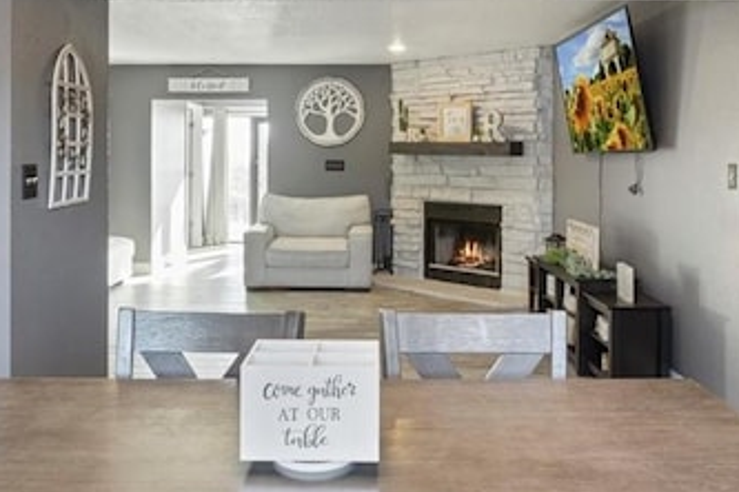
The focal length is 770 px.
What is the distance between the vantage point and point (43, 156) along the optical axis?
275cm

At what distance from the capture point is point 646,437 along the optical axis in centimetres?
135

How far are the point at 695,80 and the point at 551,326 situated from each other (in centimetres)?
261

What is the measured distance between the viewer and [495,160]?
275 inches

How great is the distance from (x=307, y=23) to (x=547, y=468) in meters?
4.81

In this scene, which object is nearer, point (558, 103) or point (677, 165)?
point (677, 165)

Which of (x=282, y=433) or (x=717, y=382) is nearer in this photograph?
(x=282, y=433)

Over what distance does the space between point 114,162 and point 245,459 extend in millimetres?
7681

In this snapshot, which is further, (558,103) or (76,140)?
(558,103)

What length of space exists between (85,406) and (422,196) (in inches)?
248

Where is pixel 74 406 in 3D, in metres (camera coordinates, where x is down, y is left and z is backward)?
(0.30, 0.56, -1.50)

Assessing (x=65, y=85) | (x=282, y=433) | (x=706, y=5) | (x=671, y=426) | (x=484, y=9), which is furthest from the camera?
(x=484, y=9)

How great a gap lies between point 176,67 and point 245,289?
2.61 metres

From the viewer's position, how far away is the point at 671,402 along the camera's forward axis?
1554 millimetres

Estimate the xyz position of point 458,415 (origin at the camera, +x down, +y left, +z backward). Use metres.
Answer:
(0.31, -0.16, -1.47)

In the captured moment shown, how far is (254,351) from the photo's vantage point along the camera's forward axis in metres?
1.27

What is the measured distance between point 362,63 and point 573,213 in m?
2.97

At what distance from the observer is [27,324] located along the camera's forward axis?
8.84 ft

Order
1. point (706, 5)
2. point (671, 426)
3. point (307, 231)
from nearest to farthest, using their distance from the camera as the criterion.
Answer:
point (671, 426), point (706, 5), point (307, 231)

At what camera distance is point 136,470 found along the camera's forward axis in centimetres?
119

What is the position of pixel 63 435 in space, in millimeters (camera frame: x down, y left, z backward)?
(319, 521, -1343)

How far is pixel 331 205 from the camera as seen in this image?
7.73 metres

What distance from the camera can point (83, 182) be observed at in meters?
3.09
